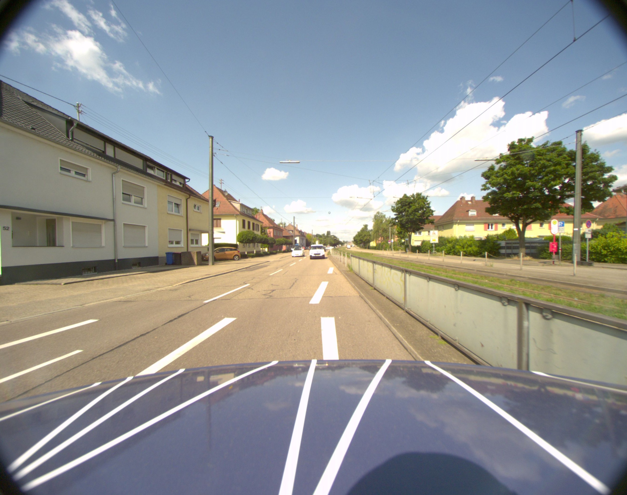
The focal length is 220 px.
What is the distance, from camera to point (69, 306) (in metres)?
6.90

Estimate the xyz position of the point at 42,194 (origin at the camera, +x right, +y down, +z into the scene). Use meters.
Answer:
(-12.75, -2.59, 10.30)

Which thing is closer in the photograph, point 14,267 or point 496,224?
point 14,267

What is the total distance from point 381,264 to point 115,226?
21.0 metres

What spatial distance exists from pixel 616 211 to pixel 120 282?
3087 inches

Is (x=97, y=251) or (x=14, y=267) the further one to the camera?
(x=97, y=251)

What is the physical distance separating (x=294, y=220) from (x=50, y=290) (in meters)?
61.0

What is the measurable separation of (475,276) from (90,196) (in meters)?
22.3

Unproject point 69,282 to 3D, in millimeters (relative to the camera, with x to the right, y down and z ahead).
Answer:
(-11400, 1524, 10242)

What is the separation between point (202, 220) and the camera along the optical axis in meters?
24.1

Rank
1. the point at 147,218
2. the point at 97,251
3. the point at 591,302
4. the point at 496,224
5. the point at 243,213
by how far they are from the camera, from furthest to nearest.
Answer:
the point at 496,224, the point at 243,213, the point at 147,218, the point at 97,251, the point at 591,302

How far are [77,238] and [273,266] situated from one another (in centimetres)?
1193

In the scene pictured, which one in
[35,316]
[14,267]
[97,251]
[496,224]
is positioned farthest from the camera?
[496,224]

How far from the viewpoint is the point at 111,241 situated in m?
13.6

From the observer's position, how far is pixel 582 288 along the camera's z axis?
8085 mm

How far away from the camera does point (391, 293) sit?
5.30 metres

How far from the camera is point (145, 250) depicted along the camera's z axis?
53.6 ft

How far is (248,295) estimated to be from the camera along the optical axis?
7.78 meters

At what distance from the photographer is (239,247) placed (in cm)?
3463

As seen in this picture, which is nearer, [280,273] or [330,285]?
[330,285]

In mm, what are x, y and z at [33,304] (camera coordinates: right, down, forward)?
(-8912, 1737, 6974)

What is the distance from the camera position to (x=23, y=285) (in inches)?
377

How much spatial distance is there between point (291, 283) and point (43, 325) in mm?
7242
